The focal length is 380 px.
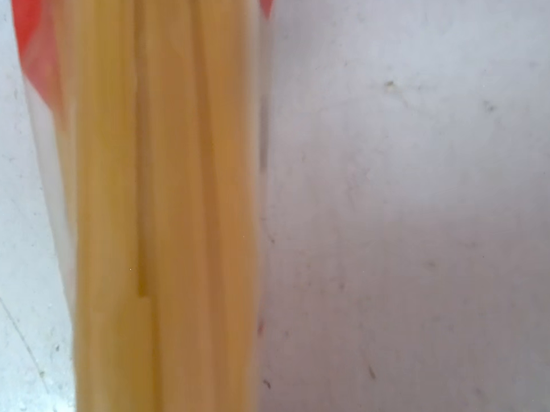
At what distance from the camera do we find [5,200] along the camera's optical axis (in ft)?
0.35

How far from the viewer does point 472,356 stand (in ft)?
0.36

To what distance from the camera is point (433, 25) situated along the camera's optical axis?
0.12m

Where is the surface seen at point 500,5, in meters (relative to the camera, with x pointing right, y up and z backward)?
(0.052, 0.046, -0.119)

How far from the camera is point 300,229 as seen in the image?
0.365 feet

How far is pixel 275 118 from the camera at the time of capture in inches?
4.47

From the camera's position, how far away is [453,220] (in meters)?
0.11

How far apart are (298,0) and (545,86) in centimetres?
6.3

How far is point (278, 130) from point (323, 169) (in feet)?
0.05

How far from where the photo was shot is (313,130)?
4.48 inches

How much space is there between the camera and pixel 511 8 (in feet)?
0.39

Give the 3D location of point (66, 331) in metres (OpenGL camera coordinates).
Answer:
(-0.063, -0.036, -0.104)

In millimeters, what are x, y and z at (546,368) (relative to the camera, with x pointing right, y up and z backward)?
(62, -37, -112)

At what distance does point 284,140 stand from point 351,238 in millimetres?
31

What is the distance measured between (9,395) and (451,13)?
6.38 inches

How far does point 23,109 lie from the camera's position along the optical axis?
4.27 inches

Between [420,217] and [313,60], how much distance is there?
0.158 ft

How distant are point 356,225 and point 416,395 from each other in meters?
0.04
